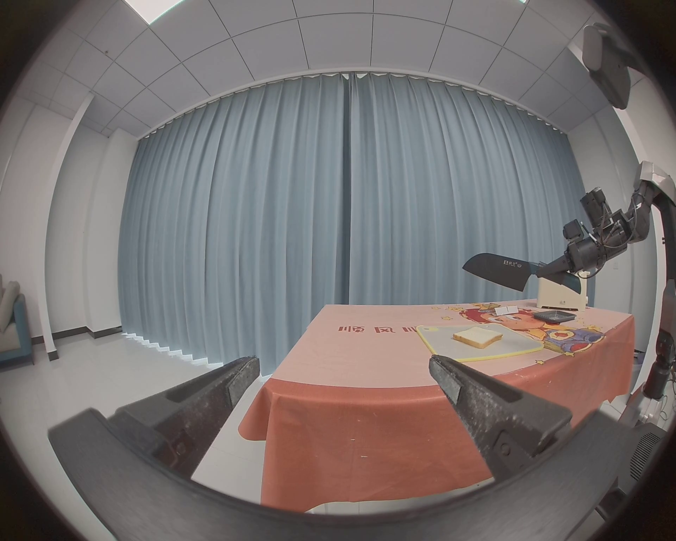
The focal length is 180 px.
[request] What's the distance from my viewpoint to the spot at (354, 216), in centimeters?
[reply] 122.9
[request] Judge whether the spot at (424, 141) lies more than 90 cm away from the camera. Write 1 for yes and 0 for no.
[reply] 1
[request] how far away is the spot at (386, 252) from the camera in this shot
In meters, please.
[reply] 1.251
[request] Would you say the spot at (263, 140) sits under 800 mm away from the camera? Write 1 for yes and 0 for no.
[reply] 0
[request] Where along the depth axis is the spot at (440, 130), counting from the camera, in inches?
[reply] 48.0
